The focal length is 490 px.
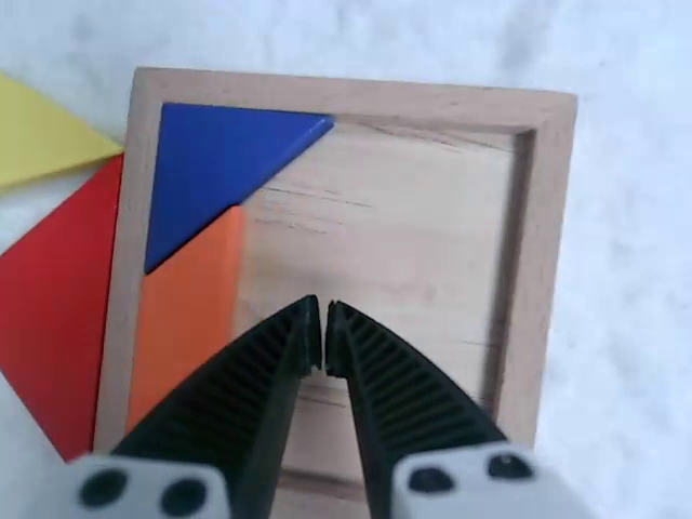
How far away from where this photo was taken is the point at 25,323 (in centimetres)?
14.7

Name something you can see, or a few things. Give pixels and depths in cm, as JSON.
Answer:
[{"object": "red triangle", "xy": [54, 314], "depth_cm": 14.6}, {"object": "blue triangle", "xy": [211, 157], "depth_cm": 14.3}, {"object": "square wooden tray", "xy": [357, 89], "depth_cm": 14.1}]

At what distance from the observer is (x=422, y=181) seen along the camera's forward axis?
140 millimetres

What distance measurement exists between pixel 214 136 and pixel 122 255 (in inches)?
1.75

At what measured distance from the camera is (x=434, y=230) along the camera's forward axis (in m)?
0.14

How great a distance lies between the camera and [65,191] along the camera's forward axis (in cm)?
15.3

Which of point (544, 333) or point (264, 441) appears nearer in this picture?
point (264, 441)

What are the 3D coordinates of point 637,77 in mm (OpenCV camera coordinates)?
(78, -50, 135)

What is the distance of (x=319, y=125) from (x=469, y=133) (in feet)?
0.14

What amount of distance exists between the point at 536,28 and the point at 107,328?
15.1cm

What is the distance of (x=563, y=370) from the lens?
133mm

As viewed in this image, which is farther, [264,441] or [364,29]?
[364,29]

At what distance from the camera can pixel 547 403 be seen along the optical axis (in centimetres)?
13.3

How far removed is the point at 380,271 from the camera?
0.14m

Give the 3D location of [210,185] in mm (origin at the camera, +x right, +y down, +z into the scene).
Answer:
(-42, -22, 142)

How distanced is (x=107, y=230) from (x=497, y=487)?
0.13m

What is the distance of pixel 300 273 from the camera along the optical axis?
14.3cm
